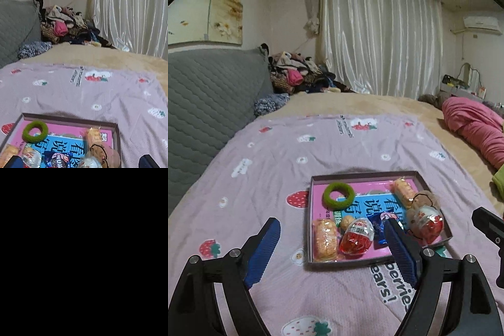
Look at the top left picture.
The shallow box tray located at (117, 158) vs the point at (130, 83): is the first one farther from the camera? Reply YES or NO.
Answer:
NO
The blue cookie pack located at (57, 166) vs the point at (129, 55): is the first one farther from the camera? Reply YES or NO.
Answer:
NO
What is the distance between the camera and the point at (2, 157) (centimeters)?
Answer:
roughly 26.8 centimeters
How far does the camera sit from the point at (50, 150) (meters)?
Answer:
roughly 0.339 meters
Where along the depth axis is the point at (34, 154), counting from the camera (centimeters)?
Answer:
roughly 27.3 centimeters
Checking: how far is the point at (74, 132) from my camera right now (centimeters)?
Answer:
roughly 40.5 centimeters
